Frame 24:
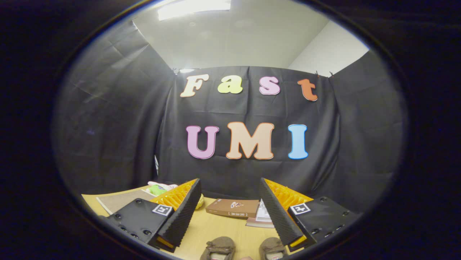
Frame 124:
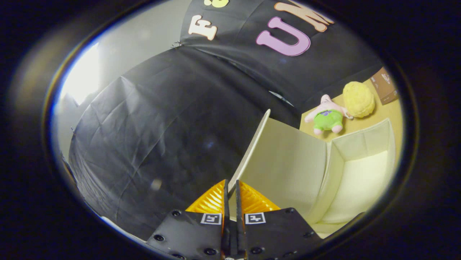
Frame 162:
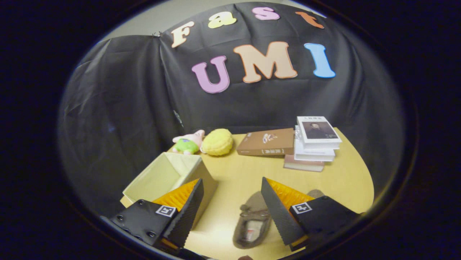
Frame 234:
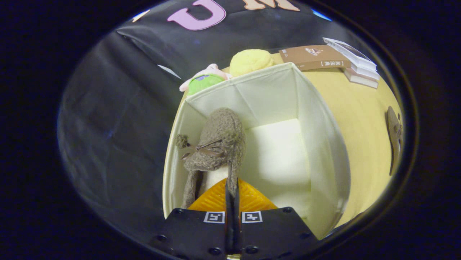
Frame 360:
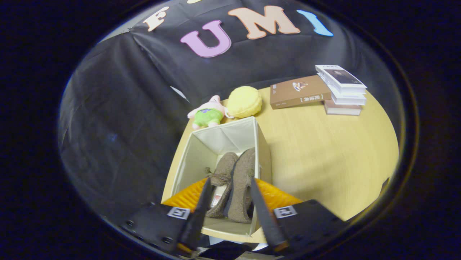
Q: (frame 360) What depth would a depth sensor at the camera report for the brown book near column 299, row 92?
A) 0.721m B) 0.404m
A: B
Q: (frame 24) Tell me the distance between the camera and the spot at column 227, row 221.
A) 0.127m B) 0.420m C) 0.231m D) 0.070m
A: B
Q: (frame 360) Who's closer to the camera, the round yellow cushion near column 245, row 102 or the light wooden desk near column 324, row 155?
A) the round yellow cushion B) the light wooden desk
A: B
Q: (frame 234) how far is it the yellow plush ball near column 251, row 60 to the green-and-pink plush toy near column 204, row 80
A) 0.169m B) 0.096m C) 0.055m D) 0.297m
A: A
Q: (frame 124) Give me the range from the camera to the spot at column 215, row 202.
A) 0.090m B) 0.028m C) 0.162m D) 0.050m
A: A
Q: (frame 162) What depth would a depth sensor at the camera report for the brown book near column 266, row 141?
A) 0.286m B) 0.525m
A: B
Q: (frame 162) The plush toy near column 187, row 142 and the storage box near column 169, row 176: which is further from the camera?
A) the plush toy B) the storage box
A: A
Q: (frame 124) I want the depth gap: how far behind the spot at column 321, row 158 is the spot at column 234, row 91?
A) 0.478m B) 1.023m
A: A
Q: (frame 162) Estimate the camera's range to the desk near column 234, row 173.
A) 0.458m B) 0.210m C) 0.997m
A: A
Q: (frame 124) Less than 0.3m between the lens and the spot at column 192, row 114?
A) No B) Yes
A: A
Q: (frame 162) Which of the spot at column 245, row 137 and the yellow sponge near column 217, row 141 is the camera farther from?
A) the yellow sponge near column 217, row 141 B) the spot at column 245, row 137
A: B
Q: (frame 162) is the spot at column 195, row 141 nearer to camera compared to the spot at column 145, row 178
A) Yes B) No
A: B
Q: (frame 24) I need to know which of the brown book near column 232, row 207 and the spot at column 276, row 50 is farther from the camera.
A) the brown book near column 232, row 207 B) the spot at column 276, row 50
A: B
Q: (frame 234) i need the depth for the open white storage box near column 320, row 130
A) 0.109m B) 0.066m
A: A
